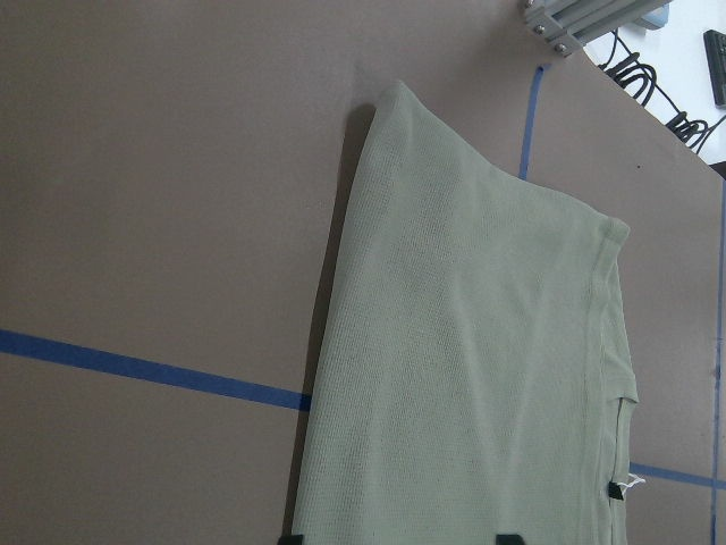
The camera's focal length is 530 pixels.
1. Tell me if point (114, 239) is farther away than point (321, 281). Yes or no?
No.
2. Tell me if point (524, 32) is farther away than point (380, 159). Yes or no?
Yes.
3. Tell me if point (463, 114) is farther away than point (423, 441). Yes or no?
Yes.
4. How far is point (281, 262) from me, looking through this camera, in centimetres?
32.7
